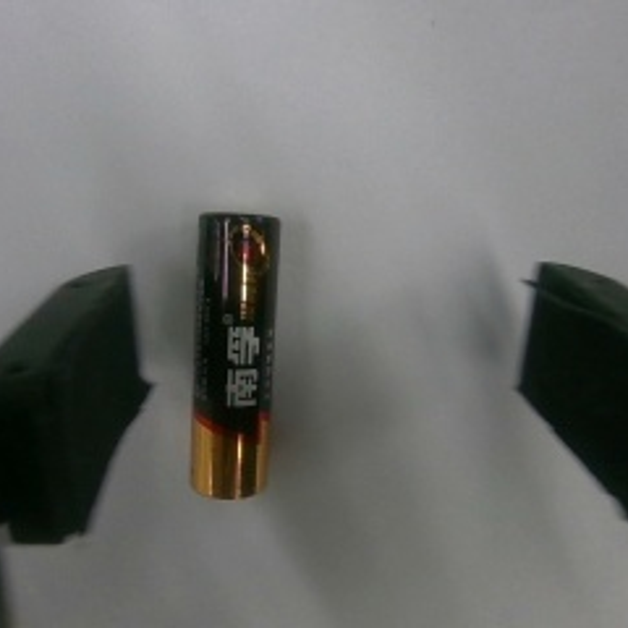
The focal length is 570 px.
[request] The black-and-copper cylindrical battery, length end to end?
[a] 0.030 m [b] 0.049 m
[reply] b
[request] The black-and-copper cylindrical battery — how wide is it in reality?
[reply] 0.013 m
